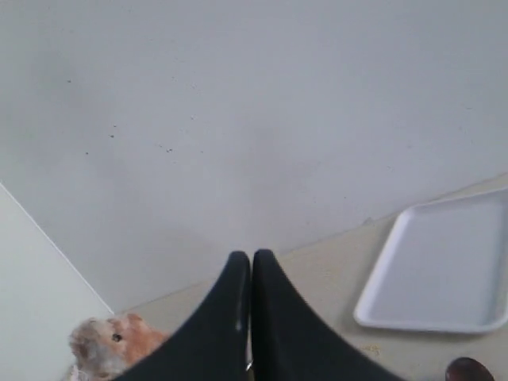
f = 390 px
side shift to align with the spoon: 21 cm right
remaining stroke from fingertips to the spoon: 19 cm
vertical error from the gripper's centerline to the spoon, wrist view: 24 cm down
